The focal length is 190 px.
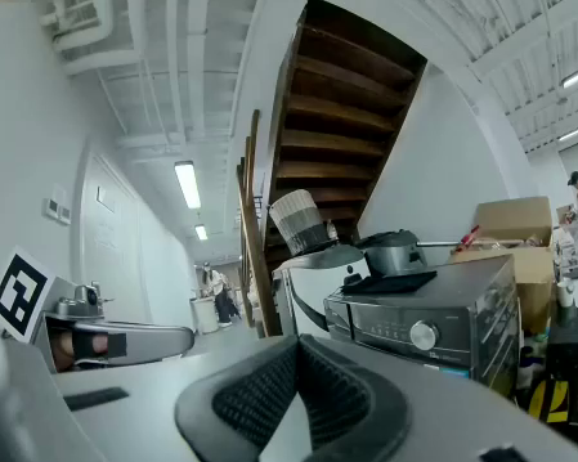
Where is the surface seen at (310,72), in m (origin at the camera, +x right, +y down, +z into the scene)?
(0.131, -1.087, 1.132)

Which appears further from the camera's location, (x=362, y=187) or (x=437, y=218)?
(x=362, y=187)

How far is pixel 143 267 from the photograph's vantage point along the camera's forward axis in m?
1.838

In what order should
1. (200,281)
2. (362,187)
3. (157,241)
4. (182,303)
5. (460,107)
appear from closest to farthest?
(460,107), (362,187), (157,241), (182,303), (200,281)

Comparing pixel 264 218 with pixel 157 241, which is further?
pixel 157 241

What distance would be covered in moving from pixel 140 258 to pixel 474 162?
127.96 inches

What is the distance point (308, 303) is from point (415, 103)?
2.008m

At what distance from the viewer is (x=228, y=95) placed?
149.8cm

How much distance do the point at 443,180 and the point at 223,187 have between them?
9.635 ft

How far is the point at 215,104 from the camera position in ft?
5.076

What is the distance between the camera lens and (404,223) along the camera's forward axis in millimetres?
1814

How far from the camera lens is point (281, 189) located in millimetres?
1786

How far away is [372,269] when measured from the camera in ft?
4.985

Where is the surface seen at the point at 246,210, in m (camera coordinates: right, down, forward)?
(-0.480, -0.234, 2.182)

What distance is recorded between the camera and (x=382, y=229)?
2.072 m

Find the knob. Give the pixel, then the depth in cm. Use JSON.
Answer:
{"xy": [422, 336], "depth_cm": 34.0}

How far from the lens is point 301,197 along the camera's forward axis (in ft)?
4.568

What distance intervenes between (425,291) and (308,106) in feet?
4.625
